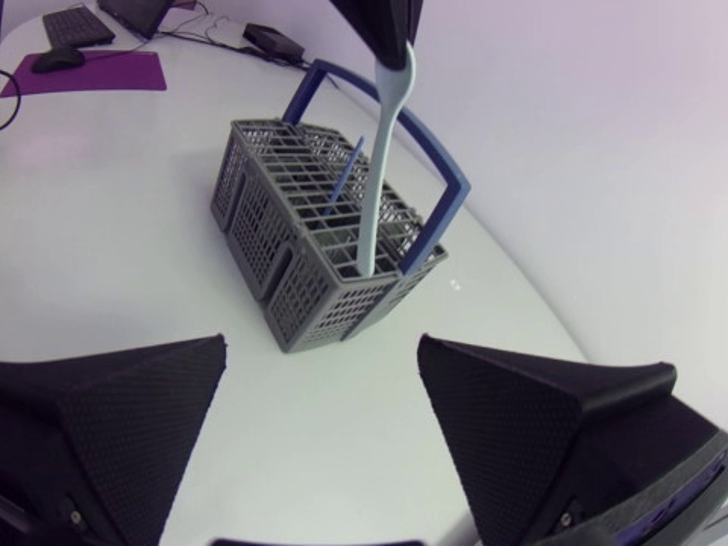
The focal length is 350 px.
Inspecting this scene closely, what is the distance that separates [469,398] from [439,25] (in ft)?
2.971

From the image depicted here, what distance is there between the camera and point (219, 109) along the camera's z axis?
0.543m

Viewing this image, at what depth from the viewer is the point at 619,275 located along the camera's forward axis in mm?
573

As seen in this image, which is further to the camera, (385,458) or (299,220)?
(385,458)

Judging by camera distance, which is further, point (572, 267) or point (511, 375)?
point (572, 267)

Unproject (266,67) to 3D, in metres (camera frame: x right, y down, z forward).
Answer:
(-0.262, -0.576, 0.815)

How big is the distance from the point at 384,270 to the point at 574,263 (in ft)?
1.853

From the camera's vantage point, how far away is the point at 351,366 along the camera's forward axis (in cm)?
34.3

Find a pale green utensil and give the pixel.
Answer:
(379, 167)

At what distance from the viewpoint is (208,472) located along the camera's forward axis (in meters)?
0.210

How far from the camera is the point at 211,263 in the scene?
1.100ft

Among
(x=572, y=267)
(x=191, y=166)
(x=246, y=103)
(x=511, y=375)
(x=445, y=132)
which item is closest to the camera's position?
(x=511, y=375)

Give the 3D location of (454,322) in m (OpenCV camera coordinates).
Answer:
(0.128, 0.070, 0.474)

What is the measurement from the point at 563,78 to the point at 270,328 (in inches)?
28.41

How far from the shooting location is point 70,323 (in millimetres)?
213

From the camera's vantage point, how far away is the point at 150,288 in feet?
0.914

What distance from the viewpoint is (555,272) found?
2.208ft

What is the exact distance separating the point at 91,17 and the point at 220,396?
110.2 centimetres
